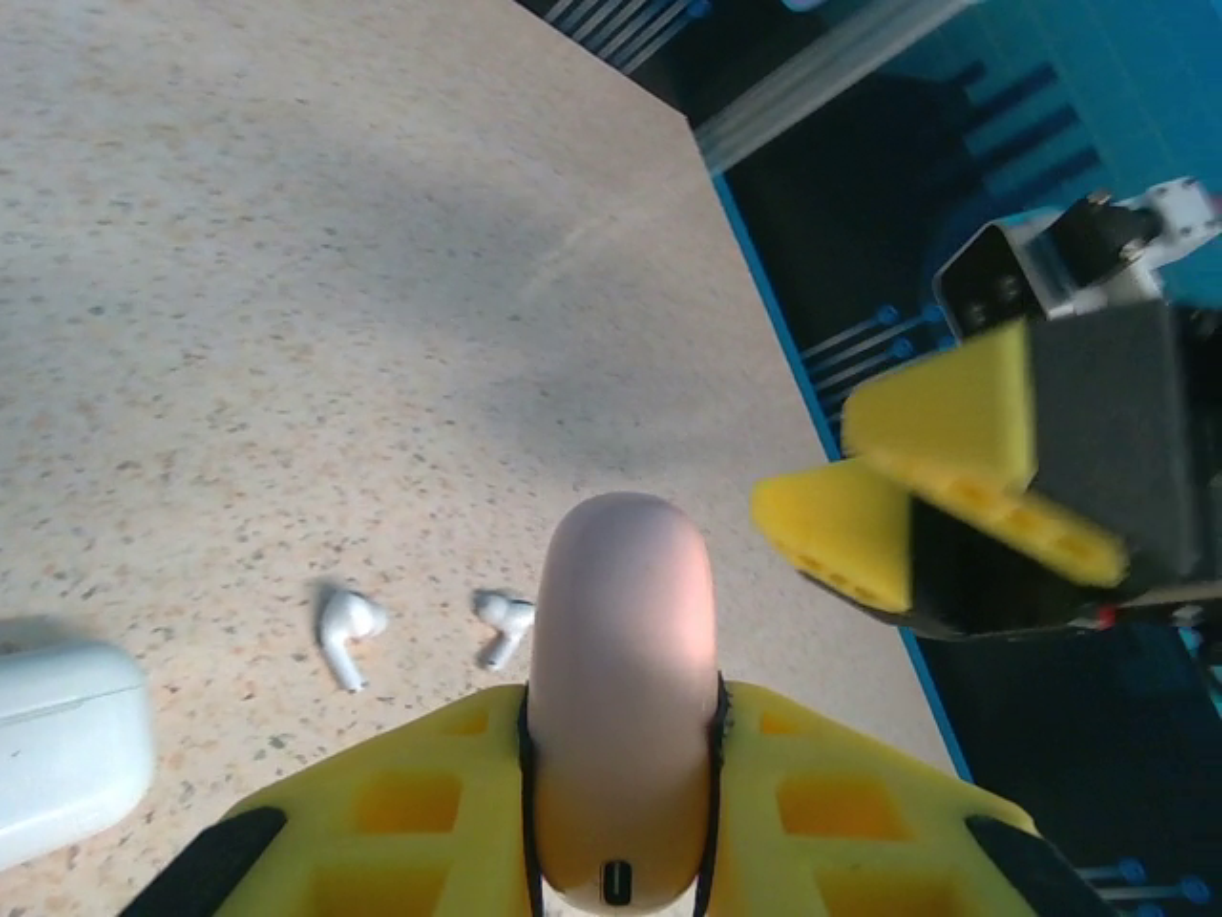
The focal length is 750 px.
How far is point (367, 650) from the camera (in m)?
0.256
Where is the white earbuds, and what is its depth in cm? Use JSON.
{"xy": [346, 631], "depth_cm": 24.2}
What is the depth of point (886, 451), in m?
0.161
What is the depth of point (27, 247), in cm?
21.9
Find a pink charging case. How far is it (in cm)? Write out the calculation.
Location: (621, 633)
Endpoints: (527, 703), (716, 703)
Apparent span = 716 - 527 = 189 px
Actual span ≈ 2.0 cm
Depth = focal length × actual span / apparent span = 750 × 2.0 / 189 = 7.9 cm
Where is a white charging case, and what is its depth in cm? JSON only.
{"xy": [67, 747], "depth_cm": 16.4}
